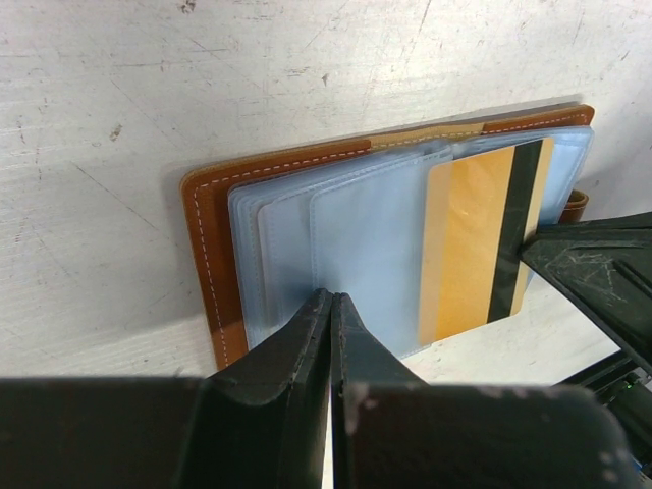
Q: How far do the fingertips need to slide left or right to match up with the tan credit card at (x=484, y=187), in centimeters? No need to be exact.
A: right 5
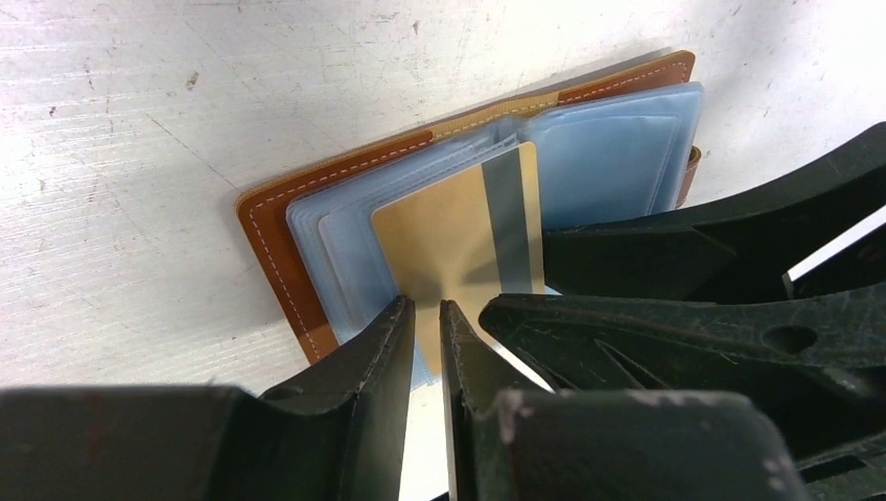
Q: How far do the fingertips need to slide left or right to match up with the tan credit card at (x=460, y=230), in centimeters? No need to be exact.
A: right 1
